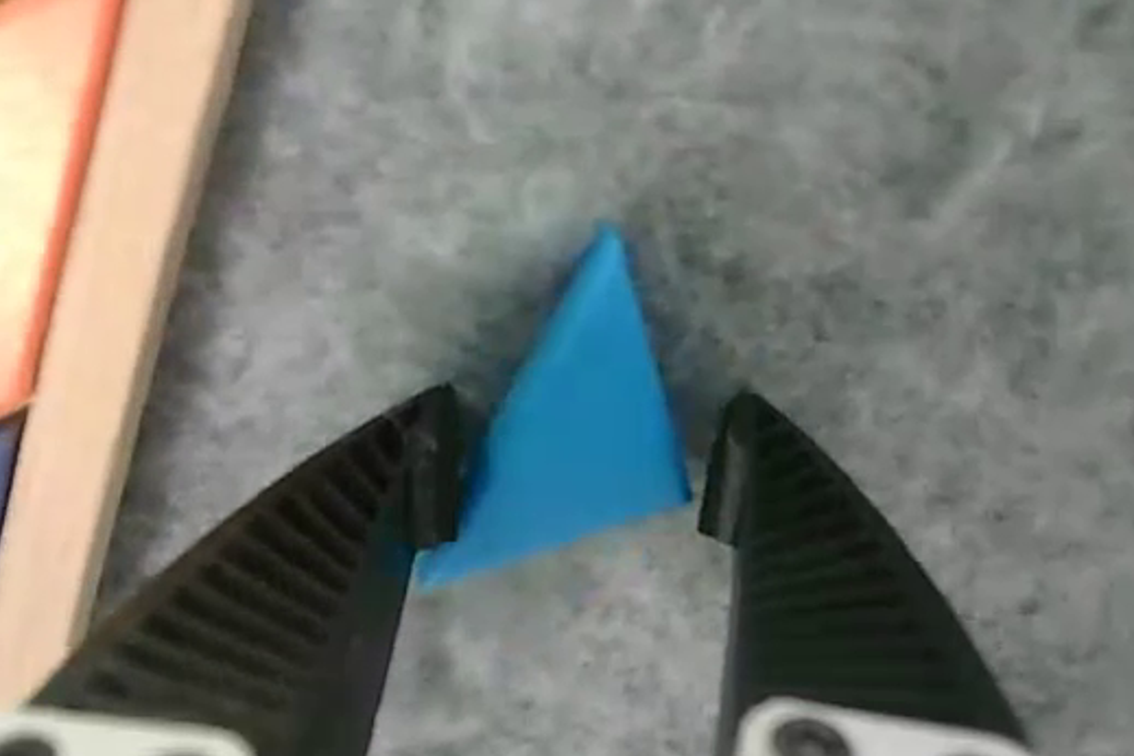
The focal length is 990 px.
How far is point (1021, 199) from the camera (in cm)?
11.0
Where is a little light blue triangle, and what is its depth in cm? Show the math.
Position in the image: (577, 370)
Edges: (503, 399), (685, 502)
Size in pixels = √((685 − 503)² + (502 − 399)²) = 209 px
Real size ≈ 2.4 cm
Depth = focal length × real size / size in pixels = 990 × 2.4 / 209 = 11.4 cm
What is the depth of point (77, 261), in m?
0.101
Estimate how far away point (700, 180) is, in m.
0.109
